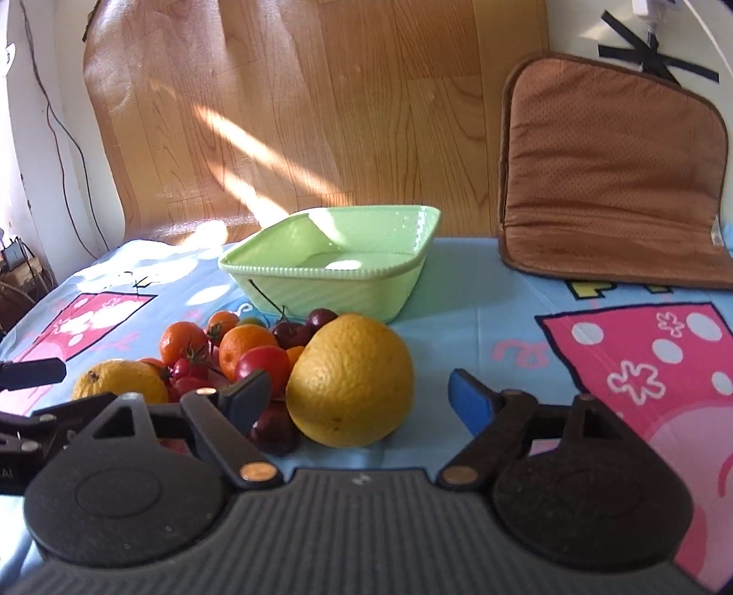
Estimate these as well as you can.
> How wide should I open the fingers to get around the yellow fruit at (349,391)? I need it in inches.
2.2
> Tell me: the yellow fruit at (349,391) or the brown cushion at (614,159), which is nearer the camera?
yellow fruit
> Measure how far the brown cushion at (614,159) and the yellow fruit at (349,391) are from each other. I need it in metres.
0.420
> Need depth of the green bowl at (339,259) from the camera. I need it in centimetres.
37.7
